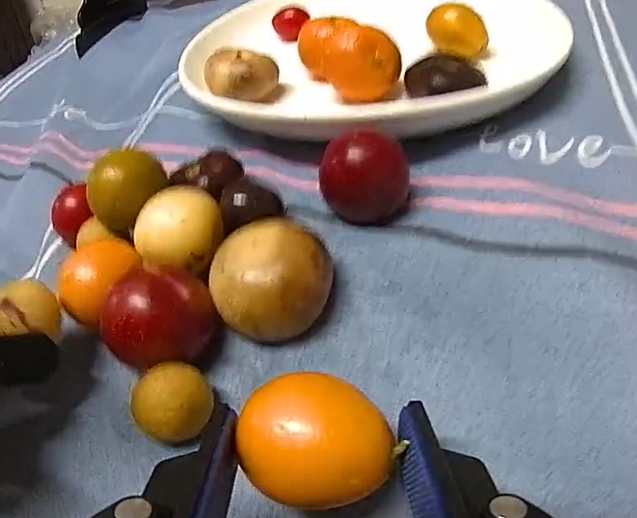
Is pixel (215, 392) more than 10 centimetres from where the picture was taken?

Yes

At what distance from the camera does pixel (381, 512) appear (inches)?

4.9 inches

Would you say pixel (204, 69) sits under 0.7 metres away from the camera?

Yes

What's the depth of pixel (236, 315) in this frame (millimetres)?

167 millimetres

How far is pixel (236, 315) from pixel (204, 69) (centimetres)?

18.7 centimetres

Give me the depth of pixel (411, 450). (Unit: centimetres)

10.4 centimetres

